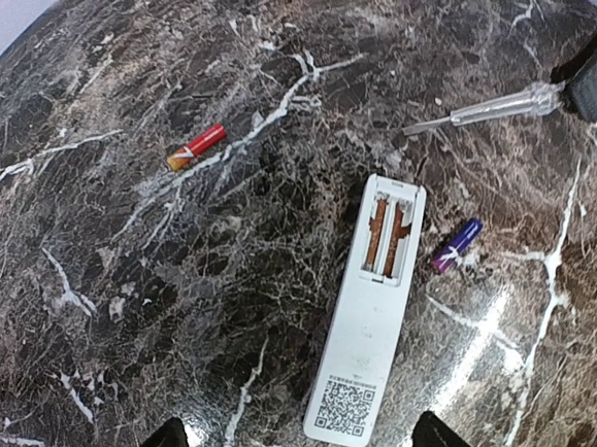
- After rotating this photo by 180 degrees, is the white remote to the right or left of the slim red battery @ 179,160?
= left
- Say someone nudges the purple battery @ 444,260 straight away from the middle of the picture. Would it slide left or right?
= right
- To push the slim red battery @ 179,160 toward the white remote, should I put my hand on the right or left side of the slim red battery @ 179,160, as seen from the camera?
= left
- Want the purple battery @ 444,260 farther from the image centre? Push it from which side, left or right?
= left
